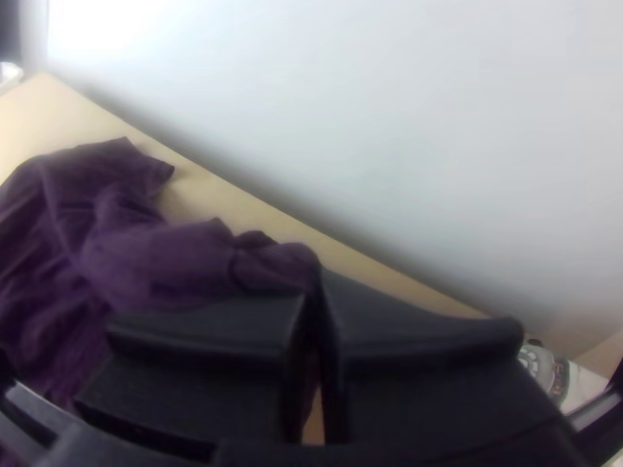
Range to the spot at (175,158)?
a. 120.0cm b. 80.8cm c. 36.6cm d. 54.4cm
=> c
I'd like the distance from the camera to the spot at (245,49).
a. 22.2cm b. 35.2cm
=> b
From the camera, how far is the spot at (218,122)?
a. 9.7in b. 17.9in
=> b
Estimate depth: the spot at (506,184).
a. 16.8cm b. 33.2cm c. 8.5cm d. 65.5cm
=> b
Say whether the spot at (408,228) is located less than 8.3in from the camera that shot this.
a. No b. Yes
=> a
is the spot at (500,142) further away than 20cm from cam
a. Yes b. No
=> a
